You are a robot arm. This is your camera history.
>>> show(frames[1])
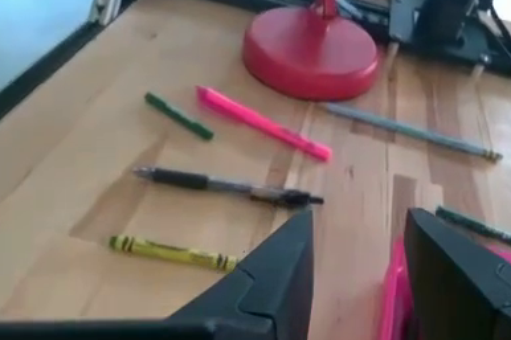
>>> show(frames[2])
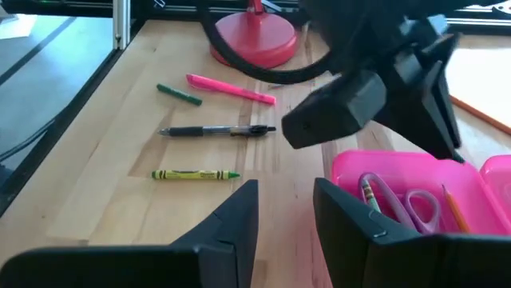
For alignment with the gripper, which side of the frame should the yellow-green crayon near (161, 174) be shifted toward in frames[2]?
right

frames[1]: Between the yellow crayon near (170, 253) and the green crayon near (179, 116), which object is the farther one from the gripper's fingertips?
green crayon

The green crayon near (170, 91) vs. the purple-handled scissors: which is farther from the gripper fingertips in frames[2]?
green crayon

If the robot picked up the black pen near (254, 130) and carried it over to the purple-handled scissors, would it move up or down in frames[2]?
down

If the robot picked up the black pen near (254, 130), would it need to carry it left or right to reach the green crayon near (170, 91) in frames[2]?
left

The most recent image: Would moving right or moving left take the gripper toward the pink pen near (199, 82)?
left

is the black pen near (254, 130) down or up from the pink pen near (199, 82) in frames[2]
down

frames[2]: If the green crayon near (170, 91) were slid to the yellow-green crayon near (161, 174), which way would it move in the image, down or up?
down

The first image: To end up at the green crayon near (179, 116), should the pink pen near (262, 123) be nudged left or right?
left

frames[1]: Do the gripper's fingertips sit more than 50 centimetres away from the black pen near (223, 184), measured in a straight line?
Nope.

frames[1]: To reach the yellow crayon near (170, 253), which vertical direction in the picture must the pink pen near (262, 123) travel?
down

